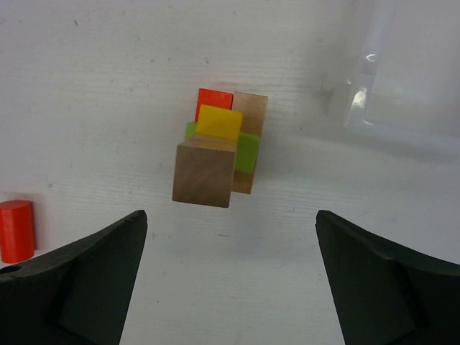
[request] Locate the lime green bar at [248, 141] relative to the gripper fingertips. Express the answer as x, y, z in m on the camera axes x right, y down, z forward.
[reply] (0.010, -0.041, 0.039)
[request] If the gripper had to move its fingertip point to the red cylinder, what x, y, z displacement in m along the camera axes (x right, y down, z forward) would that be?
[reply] (-0.186, 0.019, 0.089)
